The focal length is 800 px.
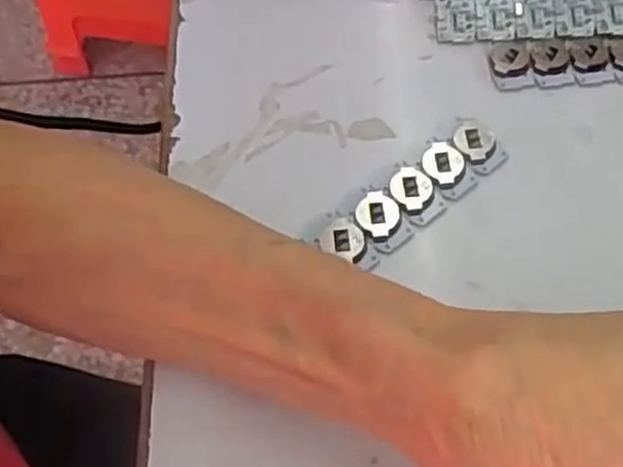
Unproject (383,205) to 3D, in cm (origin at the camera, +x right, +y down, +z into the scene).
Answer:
(2.9, -1.1, 30.9)

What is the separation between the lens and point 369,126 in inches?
13.34

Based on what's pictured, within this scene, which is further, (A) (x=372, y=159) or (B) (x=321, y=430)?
(A) (x=372, y=159)

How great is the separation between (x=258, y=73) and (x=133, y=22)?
3.456 feet

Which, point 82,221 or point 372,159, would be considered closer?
point 82,221

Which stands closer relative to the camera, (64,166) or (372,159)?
(64,166)

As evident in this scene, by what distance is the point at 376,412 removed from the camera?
0.20m

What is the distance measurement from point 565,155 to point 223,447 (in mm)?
177

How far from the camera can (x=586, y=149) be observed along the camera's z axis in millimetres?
326

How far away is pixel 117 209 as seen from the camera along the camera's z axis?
0.26 metres

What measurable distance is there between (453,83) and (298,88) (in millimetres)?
68

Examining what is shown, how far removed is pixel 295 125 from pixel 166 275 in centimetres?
11.6

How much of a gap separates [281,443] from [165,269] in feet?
0.23

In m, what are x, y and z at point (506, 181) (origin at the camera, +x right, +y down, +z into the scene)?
(0.080, -0.021, 0.319)

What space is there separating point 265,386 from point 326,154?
0.12 metres

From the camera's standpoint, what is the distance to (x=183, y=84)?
1.176ft

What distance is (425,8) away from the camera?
372 millimetres

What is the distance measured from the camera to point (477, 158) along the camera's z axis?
0.32 meters

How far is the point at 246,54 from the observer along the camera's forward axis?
0.37 metres

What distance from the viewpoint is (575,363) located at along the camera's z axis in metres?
0.17

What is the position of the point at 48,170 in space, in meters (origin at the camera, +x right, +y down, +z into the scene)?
(-0.085, -0.021, 0.271)
